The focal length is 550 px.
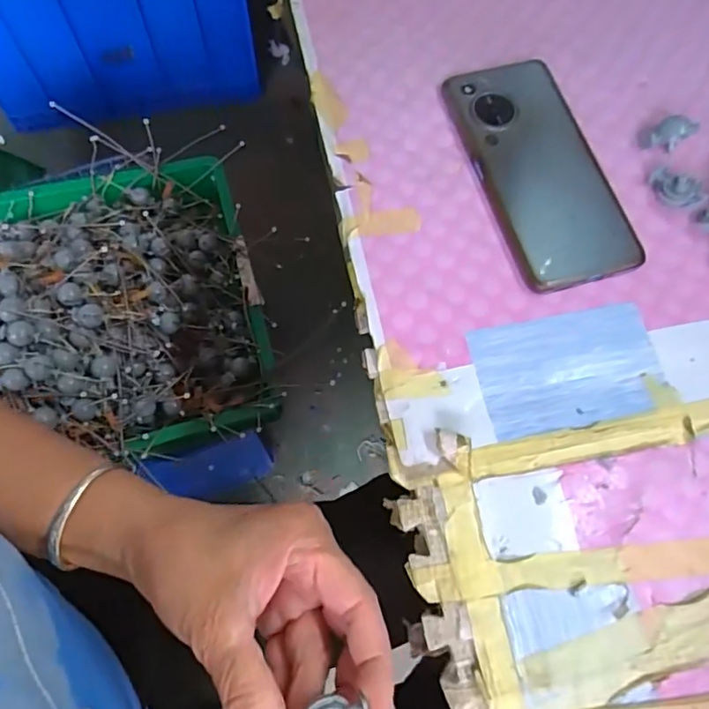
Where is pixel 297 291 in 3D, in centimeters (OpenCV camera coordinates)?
(-6.8, -7.6, 65.6)

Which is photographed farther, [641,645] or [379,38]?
[379,38]

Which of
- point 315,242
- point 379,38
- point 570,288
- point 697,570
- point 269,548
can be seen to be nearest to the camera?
point 269,548

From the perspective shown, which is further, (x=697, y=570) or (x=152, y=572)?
(x=697, y=570)

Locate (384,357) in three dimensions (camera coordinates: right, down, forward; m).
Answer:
(0.017, 0.002, 0.318)

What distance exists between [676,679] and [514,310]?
8.09 inches

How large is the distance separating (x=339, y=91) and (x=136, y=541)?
12.21 inches

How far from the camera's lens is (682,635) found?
27.1cm

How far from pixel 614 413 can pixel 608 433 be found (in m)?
0.013

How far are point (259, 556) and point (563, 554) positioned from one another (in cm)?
15.5

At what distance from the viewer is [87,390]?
561 millimetres

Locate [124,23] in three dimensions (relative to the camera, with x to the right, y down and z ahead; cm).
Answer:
(-44.1, -63.5, 105.0)

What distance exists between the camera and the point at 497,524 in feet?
0.944

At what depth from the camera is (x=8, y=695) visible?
0.218 meters

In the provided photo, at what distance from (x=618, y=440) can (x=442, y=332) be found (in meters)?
0.114

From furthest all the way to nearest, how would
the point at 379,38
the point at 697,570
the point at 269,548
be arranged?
the point at 379,38
the point at 697,570
the point at 269,548

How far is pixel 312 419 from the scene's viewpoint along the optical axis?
1064 millimetres

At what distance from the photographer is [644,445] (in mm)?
303

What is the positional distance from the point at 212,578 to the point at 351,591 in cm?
6.2

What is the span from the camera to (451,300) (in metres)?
0.331

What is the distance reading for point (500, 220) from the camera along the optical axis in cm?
35.4

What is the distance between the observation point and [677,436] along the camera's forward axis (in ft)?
1.001
